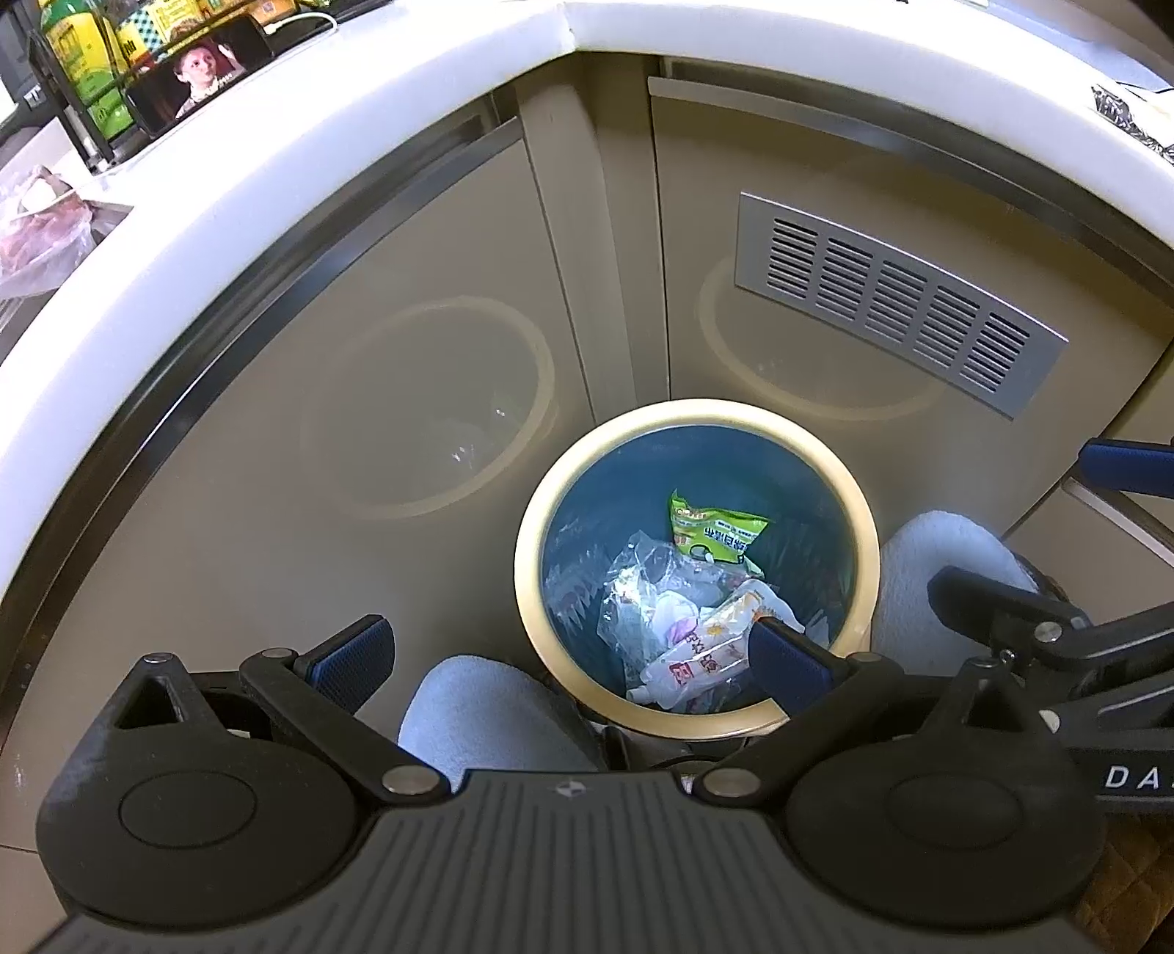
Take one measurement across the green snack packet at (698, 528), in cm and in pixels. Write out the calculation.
Physical size: about 8.9 cm
Opposite edges: (670, 520), (750, 543)
Apparent size = sqrt((750 - 670)^2 + (543 - 520)^2) = 83 px
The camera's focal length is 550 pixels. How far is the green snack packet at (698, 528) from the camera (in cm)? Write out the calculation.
Distance from the camera = focal length * physical size / apparent size = 550 * 8.9 / 83 = 59.0 cm
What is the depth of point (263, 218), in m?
0.178
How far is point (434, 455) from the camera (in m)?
0.350
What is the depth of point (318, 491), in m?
0.281
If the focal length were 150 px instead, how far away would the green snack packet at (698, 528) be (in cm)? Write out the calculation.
Distance from the camera = focal length * physical size / apparent size = 150 * 8.9 / 83 = 16.1 cm
